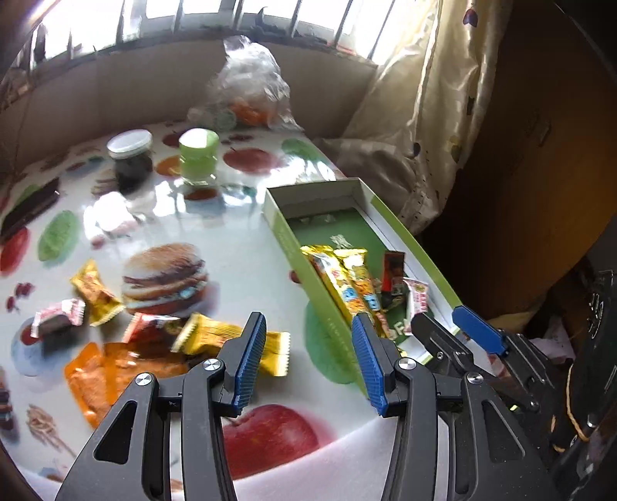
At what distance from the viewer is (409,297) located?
24.1 cm

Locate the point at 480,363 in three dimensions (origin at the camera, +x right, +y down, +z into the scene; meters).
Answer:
(0.214, 0.129, 0.213)

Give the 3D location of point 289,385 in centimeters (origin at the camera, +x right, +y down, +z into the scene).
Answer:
(-1.4, 10.3, 17.5)

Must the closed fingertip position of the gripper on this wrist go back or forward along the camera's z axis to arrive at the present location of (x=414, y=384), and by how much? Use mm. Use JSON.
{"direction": "back", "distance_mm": 66}

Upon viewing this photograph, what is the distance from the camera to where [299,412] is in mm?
162

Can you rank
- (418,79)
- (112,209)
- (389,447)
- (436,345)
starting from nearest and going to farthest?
(436,345) → (389,447) → (112,209) → (418,79)

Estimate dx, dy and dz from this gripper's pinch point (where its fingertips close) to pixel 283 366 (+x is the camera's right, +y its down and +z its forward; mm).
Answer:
(-17, 47, 38)

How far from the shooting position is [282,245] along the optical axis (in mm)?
253

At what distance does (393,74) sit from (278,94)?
417 mm

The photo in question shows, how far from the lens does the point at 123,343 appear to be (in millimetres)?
143

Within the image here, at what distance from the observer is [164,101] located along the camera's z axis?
0.380 metres

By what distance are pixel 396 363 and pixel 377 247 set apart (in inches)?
9.13

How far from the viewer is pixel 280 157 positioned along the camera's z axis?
1.264 feet

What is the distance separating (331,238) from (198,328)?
0.599 feet

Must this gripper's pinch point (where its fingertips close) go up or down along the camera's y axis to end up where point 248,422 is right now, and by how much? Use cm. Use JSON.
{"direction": "down", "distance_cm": 9.1}

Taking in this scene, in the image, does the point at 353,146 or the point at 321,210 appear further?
the point at 353,146

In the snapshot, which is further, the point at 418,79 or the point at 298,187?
the point at 418,79

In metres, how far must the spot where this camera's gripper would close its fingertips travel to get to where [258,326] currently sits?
0.034

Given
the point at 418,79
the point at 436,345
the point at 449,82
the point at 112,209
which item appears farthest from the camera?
the point at 418,79

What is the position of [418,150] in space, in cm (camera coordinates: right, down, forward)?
(28.7, -27.8, 51.7)

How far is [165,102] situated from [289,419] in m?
0.620

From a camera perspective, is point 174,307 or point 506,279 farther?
point 506,279

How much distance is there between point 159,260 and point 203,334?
0.103 metres

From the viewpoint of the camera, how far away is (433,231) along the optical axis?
0.845 metres

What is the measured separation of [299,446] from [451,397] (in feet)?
0.461

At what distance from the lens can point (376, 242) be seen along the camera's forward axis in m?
0.301

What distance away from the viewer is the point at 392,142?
1.976ft
